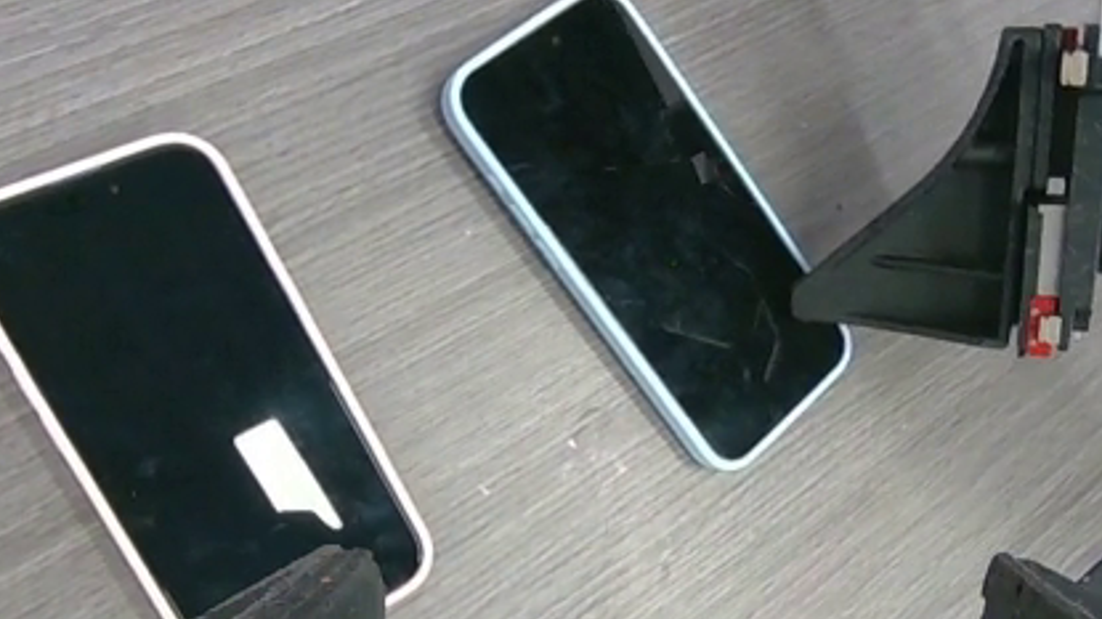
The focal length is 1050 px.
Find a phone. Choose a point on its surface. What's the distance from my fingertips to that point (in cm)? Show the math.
Where the fingertips would meet: at (680, 572), depth ≈ 14.9 cm
Phone: at (574, 112), depth ≈ 35.1 cm
Forward = object depth - fingertip depth = 35.1 - 14.9 = 20.2 cm
Right of the fingertips ≈ -4.0 cm
Down from the fingertips ≈ -13.0 cm
Total distance = √(forward² + right² + down²) = √(20.2² + (-4.0)² + (-13.0)²) = 24.4 cm
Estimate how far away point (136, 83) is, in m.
0.300
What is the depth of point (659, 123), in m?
0.366
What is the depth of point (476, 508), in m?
0.341
